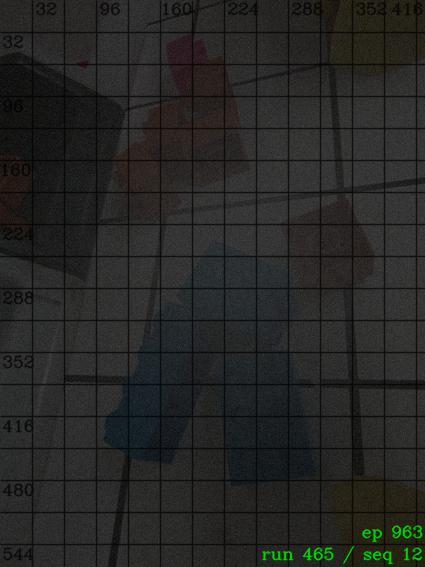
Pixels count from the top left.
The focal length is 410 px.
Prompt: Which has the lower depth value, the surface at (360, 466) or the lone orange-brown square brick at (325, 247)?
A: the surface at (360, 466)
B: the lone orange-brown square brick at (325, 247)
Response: A

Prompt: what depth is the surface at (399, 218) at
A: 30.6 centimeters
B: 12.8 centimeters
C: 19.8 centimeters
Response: C

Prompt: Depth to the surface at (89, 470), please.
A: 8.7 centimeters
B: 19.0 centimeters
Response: B

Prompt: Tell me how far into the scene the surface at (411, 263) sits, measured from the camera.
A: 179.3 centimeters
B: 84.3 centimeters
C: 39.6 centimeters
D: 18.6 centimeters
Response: D

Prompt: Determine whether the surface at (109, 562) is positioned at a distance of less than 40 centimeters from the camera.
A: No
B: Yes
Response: B

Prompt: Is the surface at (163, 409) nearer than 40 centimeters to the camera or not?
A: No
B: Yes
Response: B

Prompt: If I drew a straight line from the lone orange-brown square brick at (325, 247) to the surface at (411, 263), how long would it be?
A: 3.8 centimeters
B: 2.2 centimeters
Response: A

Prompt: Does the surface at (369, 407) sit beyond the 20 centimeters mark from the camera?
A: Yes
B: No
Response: B

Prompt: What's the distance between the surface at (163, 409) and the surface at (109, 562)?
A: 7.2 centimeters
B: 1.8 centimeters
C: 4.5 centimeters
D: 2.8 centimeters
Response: A

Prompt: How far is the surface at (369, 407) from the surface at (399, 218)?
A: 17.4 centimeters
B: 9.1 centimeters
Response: B

